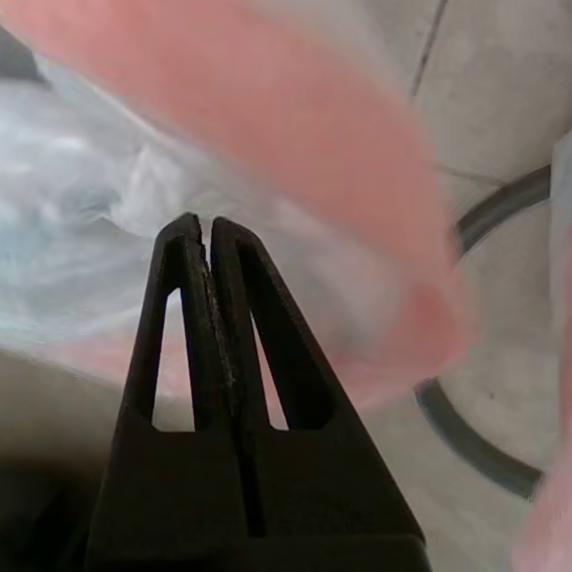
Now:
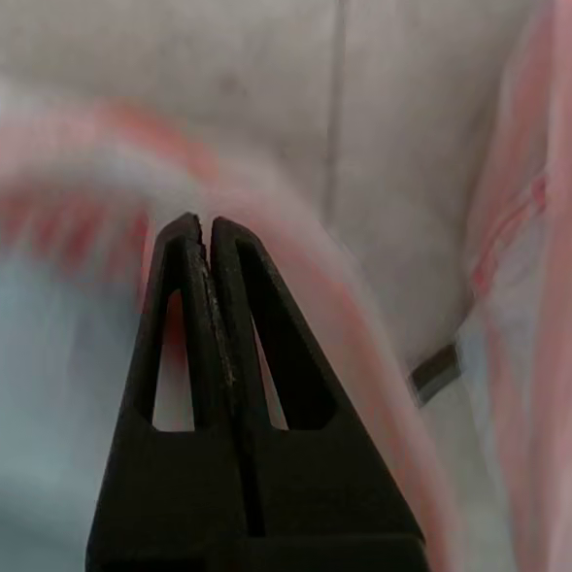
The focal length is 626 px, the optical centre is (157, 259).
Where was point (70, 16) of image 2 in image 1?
out of view
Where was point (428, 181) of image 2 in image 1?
out of view
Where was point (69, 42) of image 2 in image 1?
out of view
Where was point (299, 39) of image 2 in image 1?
out of view
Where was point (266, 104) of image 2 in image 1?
out of view
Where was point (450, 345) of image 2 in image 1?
[538, 169]
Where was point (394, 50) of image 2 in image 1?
out of view
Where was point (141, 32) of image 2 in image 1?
out of view
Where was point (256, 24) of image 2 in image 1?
out of view
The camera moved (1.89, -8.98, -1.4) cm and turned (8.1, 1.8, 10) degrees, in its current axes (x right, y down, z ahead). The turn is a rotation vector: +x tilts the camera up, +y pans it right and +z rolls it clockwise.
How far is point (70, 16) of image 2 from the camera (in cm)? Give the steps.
Match in image 1: out of view, so can't triangulate
Depth ≈ 34.7 cm
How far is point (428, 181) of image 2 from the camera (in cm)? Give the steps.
Match in image 1: out of view, so can't triangulate
Depth ≈ 35.2 cm
